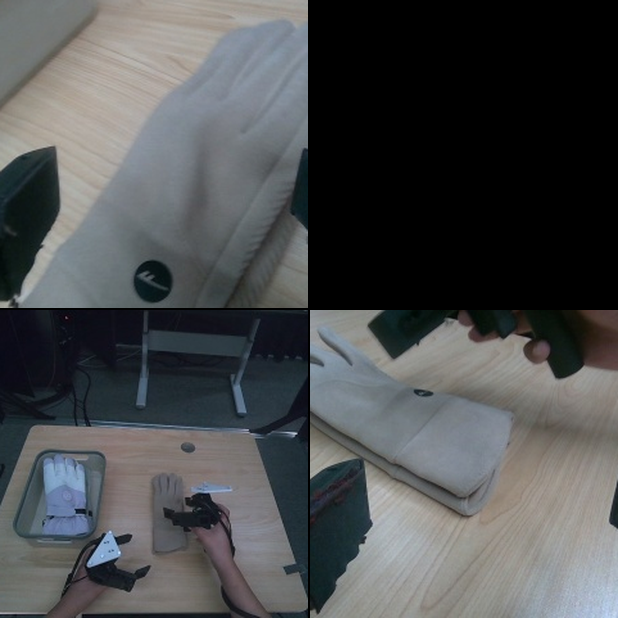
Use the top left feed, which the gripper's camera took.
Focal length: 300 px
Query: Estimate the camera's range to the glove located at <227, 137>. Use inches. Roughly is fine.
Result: 6
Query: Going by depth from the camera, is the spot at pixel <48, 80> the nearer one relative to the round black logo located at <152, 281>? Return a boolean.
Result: False
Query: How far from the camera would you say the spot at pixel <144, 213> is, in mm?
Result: 133
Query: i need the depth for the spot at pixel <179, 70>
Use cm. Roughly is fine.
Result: 22
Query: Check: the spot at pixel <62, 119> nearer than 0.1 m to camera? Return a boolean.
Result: False
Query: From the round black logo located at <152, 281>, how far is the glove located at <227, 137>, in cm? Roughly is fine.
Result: 7
